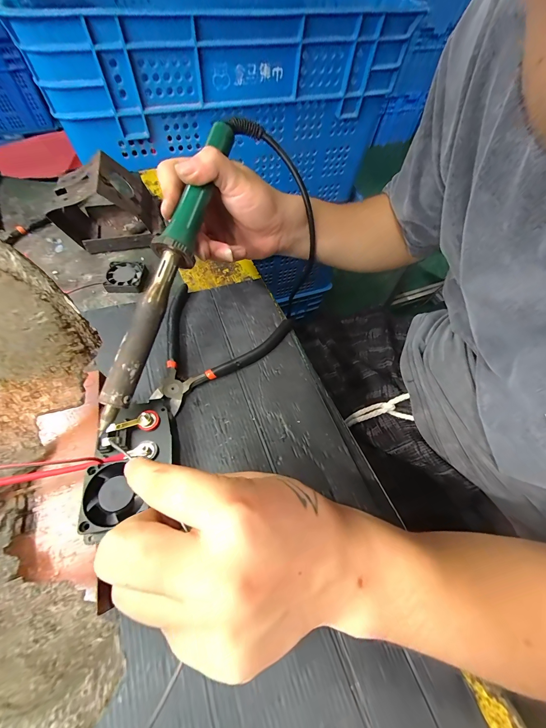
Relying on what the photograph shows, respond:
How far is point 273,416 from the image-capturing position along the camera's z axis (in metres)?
0.254

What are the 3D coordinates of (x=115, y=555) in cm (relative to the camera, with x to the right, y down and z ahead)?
(-6.3, 7.7, 11.2)

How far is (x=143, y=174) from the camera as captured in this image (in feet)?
1.457

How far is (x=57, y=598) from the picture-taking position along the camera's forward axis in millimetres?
149

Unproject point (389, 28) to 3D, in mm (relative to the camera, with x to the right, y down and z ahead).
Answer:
(176, -505, 420)

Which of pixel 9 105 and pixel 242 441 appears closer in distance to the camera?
pixel 242 441

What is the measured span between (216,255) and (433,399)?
0.952 feet

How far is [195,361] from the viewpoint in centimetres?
27.6

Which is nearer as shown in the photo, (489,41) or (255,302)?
(489,41)

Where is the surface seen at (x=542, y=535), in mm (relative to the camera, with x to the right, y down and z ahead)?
(275, 175, 285)

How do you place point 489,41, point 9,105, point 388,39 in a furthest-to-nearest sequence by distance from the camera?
point 9,105 > point 388,39 > point 489,41

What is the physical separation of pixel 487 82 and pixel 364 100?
1.277 ft

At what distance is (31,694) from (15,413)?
0.158 m

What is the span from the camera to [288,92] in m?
0.447

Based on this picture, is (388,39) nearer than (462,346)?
No

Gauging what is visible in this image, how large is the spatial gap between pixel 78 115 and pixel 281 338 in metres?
0.431

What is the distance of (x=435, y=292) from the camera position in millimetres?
1204

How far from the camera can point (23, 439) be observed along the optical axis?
0.197 meters

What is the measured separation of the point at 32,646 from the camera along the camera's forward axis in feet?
0.403

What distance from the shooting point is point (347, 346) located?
0.431m

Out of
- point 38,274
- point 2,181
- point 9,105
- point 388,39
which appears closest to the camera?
point 38,274

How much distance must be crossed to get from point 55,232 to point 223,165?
11.15 inches

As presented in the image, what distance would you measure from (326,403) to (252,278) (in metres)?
0.182
